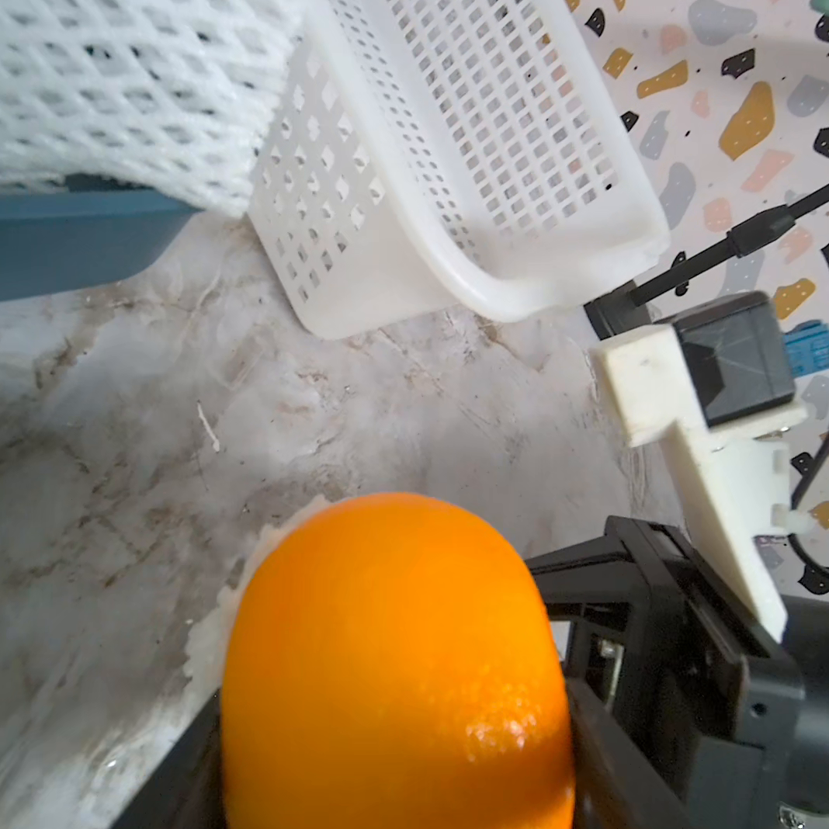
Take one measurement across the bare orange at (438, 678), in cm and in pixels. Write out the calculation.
Real size ≈ 5.0 cm
Opposite edges: (224, 678), (562, 678)
Size in pixels = 562 - 224 = 338 px
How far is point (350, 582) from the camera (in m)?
0.08
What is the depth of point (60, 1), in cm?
10.6
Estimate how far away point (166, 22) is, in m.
0.12
